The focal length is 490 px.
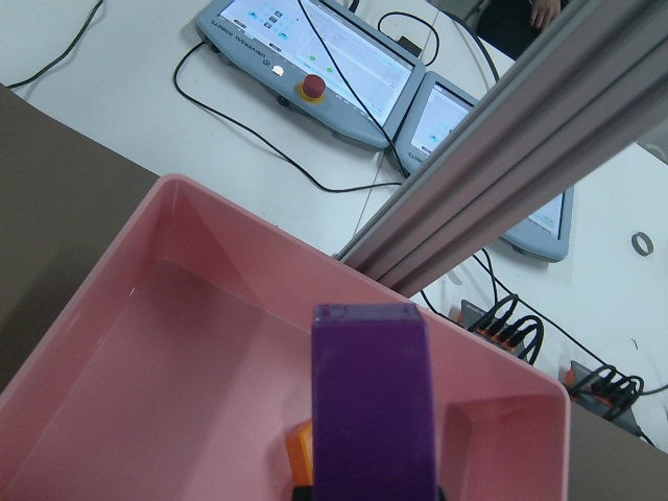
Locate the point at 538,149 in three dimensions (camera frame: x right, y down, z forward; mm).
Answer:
(103, -53, 246)

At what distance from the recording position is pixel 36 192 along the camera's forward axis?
14.44 inches

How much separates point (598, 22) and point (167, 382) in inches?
12.79

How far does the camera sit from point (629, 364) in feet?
2.320

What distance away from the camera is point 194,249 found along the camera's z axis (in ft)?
1.184

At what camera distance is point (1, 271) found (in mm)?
333

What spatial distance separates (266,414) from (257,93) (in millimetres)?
445

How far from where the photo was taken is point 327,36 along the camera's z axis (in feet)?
2.337

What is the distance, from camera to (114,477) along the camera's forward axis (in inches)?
12.00

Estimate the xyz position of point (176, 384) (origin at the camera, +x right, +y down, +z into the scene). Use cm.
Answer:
(-11.2, 9.3, 34.4)

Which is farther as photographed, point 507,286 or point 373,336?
point 507,286

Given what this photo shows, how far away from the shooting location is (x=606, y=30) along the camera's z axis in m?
0.193

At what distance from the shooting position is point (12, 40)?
53.8 centimetres

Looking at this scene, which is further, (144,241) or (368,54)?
(368,54)

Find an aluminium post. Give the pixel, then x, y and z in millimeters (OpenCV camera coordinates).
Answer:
(500,177), at (91, -42, 267)

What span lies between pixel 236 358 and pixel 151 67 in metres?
0.414

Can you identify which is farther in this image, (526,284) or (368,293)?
(526,284)
